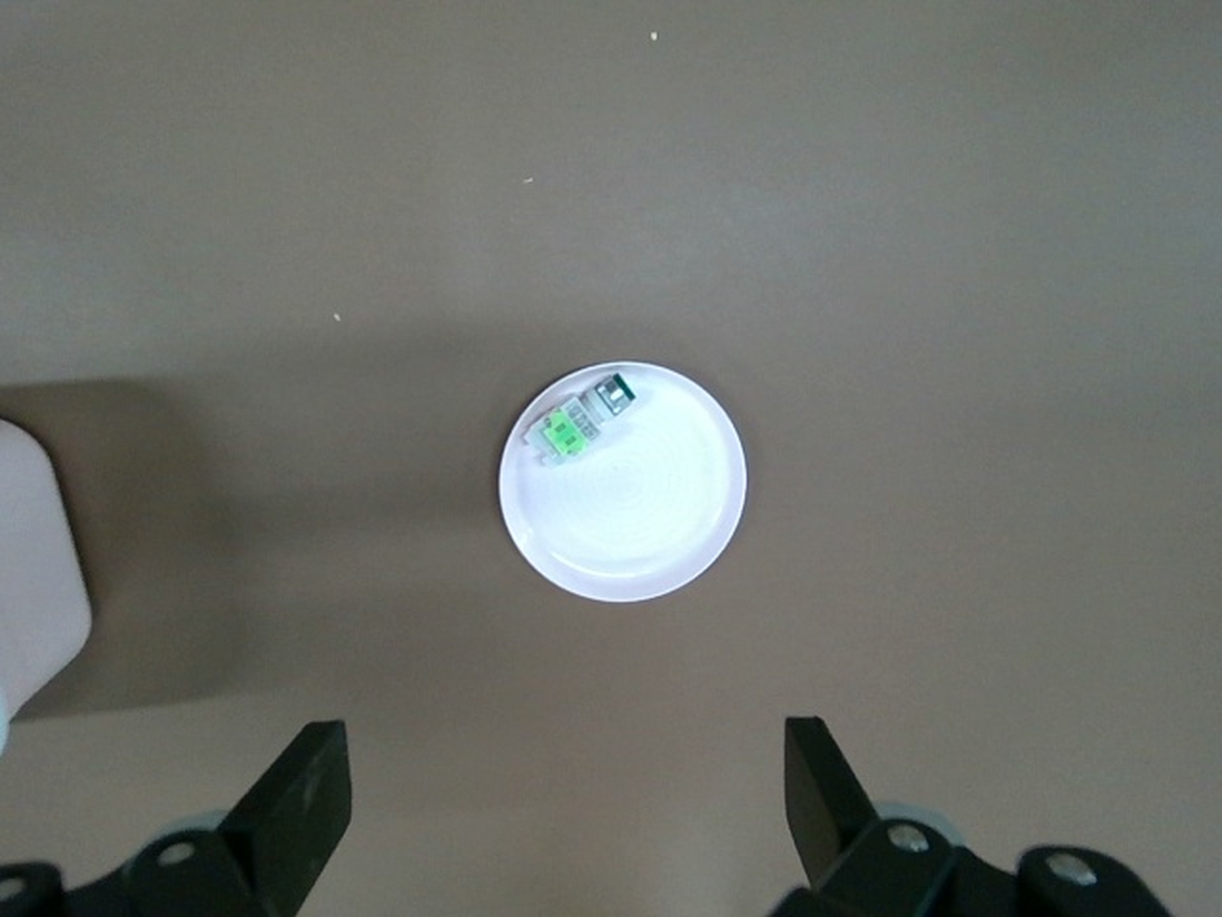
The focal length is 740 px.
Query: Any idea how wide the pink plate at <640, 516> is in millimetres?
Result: approximately 186 mm
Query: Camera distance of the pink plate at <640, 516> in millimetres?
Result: approximately 573 mm
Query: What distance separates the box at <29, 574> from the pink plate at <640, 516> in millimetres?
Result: approximately 416 mm
